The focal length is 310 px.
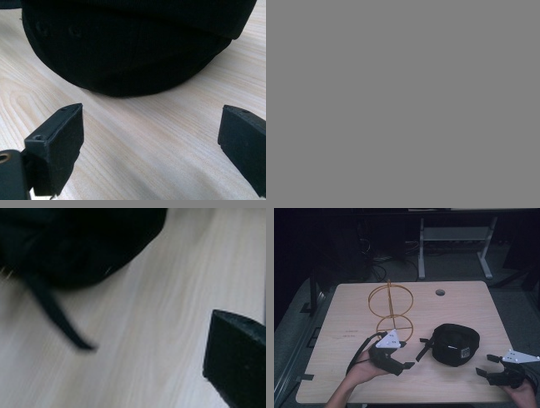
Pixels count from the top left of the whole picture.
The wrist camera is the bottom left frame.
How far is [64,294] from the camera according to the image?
260mm

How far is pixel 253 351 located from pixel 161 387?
0.154 meters

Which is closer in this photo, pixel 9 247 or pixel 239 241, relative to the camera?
pixel 9 247

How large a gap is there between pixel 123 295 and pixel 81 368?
75 millimetres

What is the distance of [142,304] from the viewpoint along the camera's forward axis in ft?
0.884

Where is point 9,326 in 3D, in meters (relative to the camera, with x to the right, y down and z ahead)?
(-0.097, 0.014, 0.234)

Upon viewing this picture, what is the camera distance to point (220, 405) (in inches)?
9.19

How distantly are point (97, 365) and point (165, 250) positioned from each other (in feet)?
0.444

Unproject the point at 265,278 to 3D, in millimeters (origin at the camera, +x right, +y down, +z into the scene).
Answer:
(116, -27, 310)

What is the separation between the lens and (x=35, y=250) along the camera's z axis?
0.184 meters

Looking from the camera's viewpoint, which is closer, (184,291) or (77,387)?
(77,387)

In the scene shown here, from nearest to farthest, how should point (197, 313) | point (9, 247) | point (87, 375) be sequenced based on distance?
point (87, 375), point (9, 247), point (197, 313)

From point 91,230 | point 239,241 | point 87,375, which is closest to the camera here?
point 91,230

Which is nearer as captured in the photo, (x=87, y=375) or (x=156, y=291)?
(x=87, y=375)

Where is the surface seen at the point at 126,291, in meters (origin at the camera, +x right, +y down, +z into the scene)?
(-0.007, -0.014, 0.273)

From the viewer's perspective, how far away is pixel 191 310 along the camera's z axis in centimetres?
27.5

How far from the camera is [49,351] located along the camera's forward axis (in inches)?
9.02

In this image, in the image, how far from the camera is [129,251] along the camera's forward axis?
23.5 centimetres

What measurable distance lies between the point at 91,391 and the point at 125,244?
0.349ft

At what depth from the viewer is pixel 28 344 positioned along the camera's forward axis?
0.751 feet

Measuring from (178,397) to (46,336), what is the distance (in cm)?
10.6

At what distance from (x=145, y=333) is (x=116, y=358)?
0.032 m

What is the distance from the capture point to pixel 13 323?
0.237m
